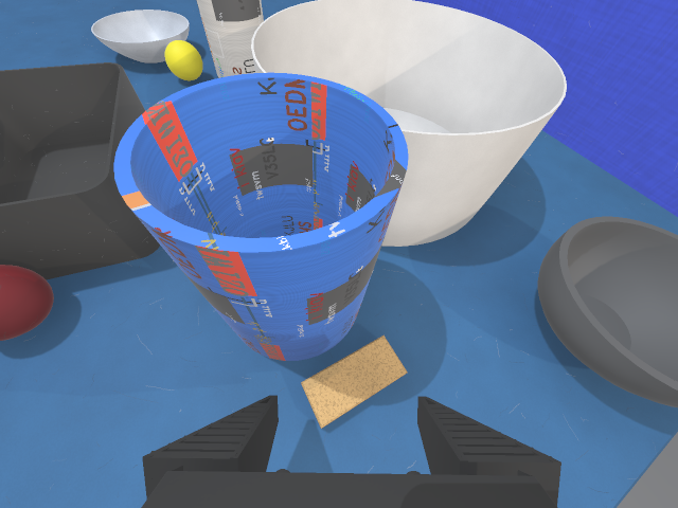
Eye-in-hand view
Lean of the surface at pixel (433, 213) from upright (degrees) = 3 deg
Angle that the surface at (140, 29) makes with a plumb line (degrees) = 45 deg
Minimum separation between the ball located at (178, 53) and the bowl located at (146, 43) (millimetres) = 16 mm
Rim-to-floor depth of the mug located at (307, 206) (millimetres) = 118 mm
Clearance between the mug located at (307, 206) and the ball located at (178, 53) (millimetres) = 234 mm
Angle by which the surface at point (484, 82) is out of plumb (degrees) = 2 deg
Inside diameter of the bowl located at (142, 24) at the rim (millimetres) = 108 mm
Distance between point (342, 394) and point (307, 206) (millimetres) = 113 mm
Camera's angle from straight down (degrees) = 34 deg
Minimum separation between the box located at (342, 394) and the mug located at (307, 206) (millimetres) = 10 mm
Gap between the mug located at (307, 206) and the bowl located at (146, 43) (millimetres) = 282 mm
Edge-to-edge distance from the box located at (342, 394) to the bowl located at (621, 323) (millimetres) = 90 mm
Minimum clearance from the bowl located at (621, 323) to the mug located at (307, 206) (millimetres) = 106 mm
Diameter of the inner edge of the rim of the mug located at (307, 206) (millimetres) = 84 mm
